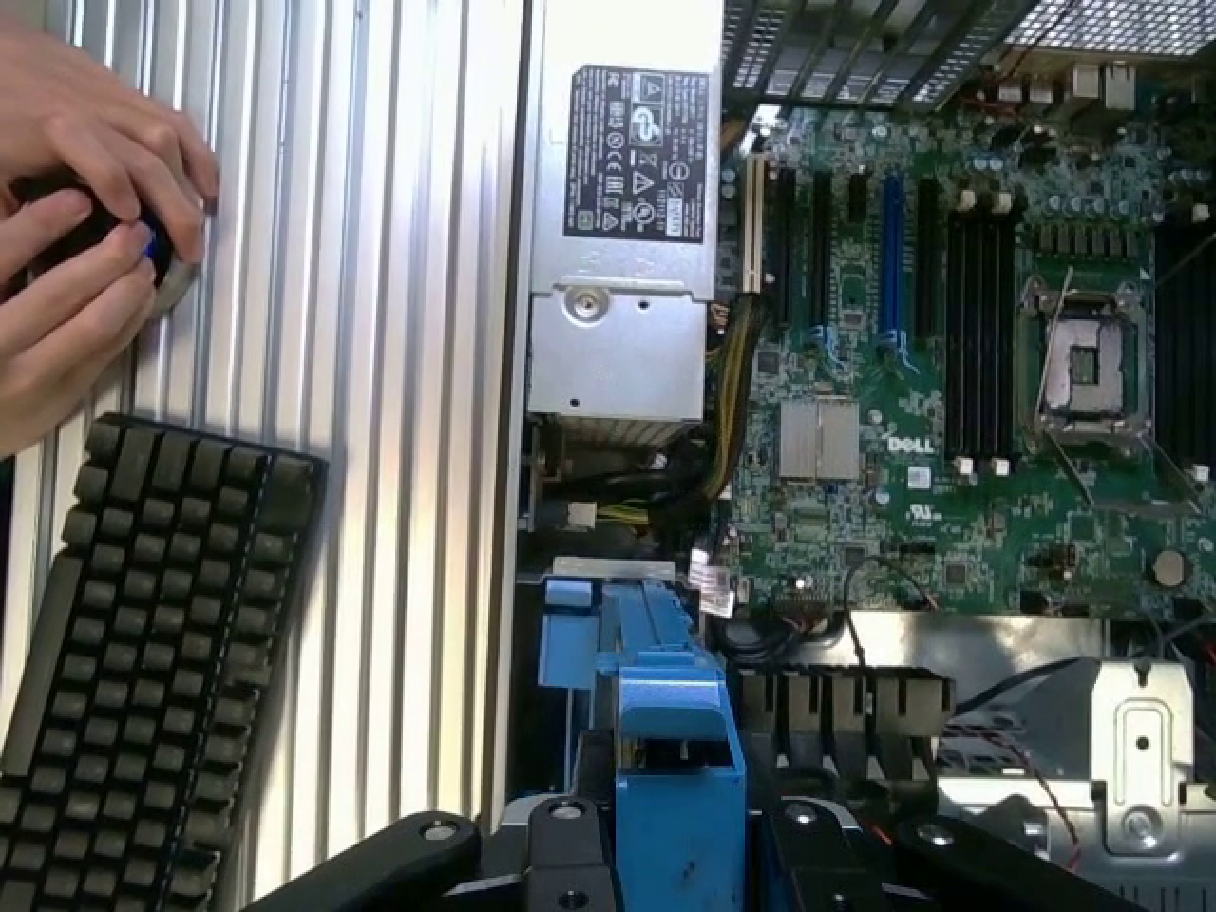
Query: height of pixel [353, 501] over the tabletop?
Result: It's 0.0 in up.
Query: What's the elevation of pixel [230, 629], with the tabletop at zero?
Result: It's 1.5 in up.
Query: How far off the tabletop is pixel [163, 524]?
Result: Its height is 1.5 in.
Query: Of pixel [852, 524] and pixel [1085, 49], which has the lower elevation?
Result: Pixel [852, 524] is lower.
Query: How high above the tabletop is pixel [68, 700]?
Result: Its height is 1.6 in.
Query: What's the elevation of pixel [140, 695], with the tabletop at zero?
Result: It's 1.6 in up.
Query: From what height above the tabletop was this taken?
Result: It's 16.9 in up.
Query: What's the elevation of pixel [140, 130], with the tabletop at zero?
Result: Its height is 1.8 in.
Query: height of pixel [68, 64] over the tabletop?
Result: It's 1.4 in up.
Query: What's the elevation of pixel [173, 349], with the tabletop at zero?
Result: It's 0.0 in up.
